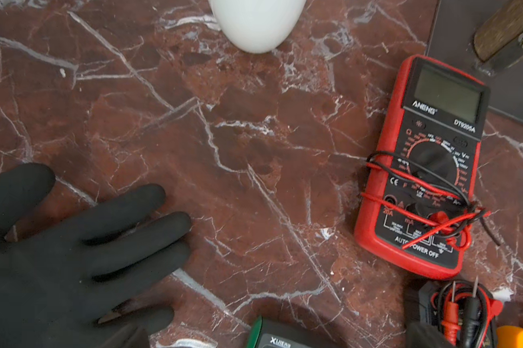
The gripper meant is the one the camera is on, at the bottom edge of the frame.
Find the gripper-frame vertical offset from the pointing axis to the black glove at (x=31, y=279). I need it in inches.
The up/down offset of the black glove at (x=31, y=279) from the tool axis, in gripper coordinates, is 1.8 in down.
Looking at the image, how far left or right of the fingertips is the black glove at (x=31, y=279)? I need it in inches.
The sideways correction needed to align the end effector with the black glove at (x=31, y=279) is 6.5 in left.
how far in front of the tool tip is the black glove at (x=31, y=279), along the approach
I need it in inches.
The remaining forward travel before the fingers are even with the black glove at (x=31, y=279) is 2.8 in.
